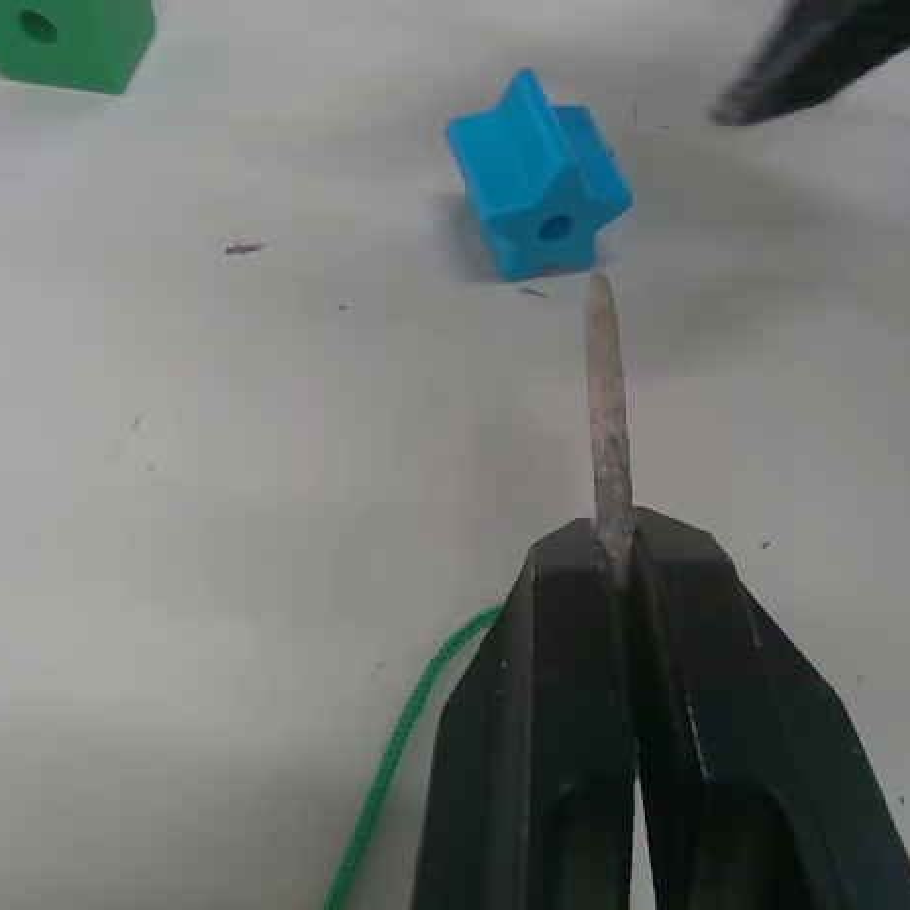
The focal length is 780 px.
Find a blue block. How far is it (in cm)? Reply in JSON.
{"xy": [546, 185], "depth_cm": 14.5}
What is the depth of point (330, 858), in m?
0.110
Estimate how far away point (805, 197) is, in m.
0.191
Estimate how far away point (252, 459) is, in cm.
13.7
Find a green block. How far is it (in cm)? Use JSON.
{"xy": [75, 44], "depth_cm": 16.7}
